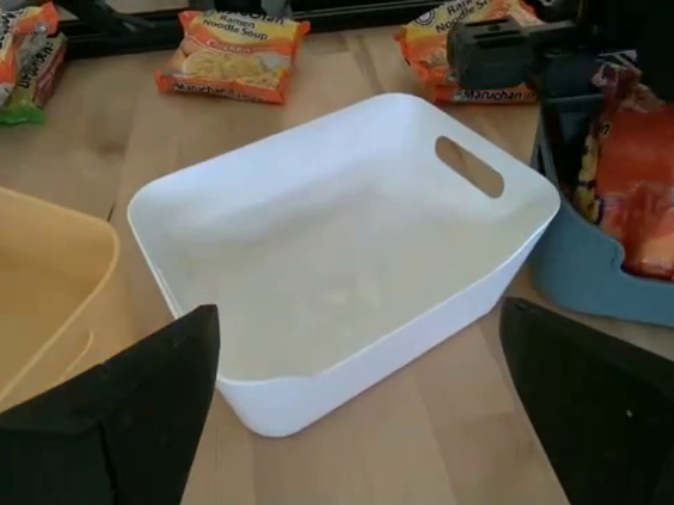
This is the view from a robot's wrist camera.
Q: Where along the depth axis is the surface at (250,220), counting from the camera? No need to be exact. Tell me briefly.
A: The surface at (250,220) is at a depth of 330 mm.
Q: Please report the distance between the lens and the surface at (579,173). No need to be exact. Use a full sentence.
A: The range from the camera to the surface at (579,173) is 270 mm.
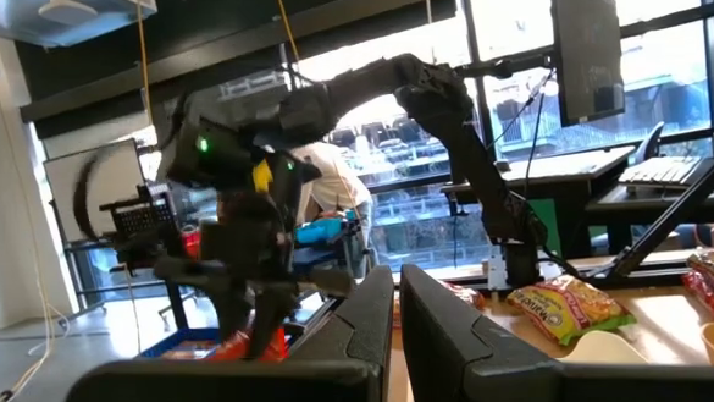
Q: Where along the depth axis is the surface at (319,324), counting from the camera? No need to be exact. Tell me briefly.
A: The surface at (319,324) is at a depth of 727 mm.
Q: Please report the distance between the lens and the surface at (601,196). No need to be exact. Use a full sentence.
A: The range from the camera to the surface at (601,196) is 1024 mm.
